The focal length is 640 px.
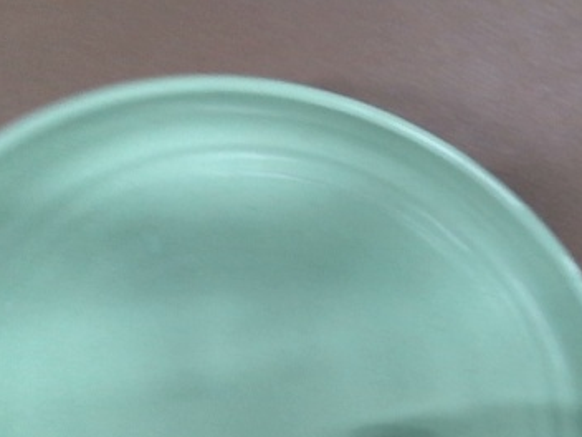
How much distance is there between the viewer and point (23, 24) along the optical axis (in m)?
0.18

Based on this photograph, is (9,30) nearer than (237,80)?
No

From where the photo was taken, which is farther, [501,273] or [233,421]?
[233,421]

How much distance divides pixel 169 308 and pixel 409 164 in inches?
2.92

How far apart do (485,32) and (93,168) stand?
10.0 cm

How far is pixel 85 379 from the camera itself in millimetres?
179

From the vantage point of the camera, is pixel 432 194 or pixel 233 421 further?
pixel 233 421

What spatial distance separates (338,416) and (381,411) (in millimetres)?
12

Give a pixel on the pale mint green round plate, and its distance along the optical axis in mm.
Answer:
(45, 292), 177 mm

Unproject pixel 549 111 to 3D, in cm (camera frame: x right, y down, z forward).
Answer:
(6.4, -2.7, 15.5)

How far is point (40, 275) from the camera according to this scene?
17.6 centimetres

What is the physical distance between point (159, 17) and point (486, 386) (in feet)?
0.41

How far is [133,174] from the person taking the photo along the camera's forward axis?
0.549 ft

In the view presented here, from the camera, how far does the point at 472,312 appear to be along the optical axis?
0.16 metres

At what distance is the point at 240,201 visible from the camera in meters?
0.17

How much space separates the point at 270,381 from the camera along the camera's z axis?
17.1 cm

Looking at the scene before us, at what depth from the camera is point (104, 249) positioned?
17.3 cm

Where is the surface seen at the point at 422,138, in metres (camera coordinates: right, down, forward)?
(0.028, -0.017, 0.136)
